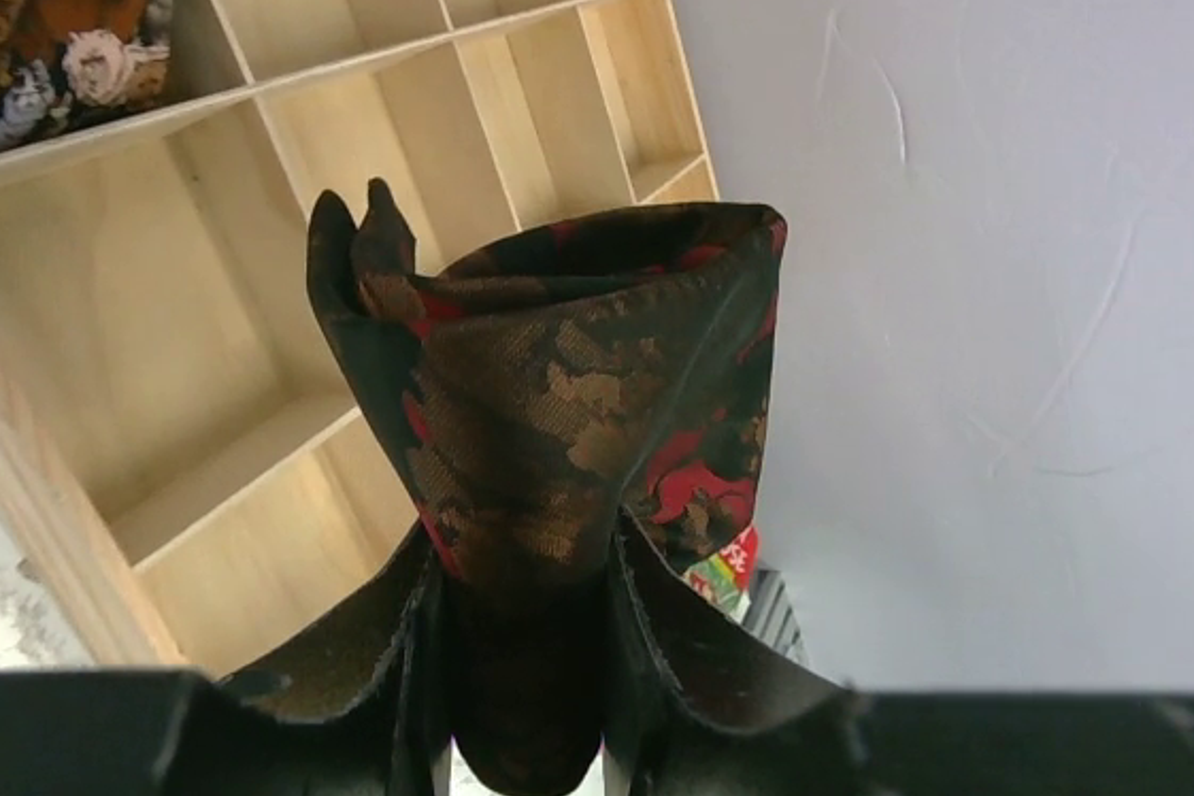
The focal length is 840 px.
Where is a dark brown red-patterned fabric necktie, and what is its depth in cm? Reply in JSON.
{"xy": [554, 386], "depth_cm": 10.4}
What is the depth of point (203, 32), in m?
0.252
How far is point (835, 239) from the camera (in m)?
0.544
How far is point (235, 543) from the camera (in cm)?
30.1
